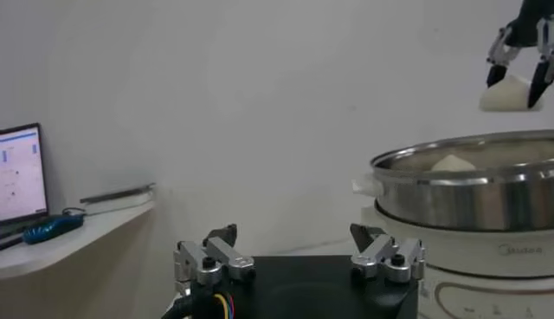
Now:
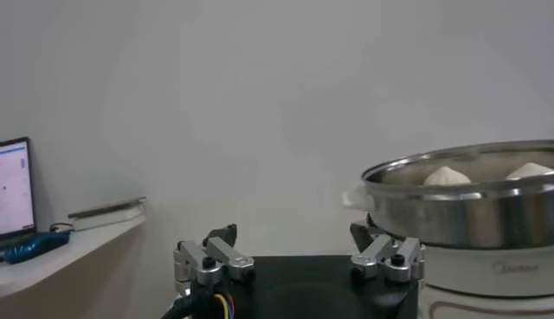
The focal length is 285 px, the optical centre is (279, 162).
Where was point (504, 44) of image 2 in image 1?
hidden
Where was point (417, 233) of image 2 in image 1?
[425, 217]
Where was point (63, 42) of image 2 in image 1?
[73, 28]
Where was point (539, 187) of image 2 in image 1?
[545, 173]
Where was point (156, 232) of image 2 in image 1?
[165, 218]
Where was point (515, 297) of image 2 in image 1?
[518, 278]
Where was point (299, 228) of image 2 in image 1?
[305, 215]
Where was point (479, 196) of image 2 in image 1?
[485, 181]
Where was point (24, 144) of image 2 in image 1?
[35, 130]
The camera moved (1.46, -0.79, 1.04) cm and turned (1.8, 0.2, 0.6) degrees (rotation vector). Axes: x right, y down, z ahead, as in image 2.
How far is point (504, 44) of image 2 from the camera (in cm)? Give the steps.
In image 1: hidden, so can't triangulate
Depth by eye ≈ 66.4 cm
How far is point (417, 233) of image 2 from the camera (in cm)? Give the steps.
In image 1: (425, 217)
Lens distortion: small
Without the rotation = (425, 217) rotated by (-1.8, -0.2, -0.6) degrees = (425, 225)
Disparity in x = 425 - 417 = 8 px, too small to triangulate
Depth by eye ≈ 33.7 cm
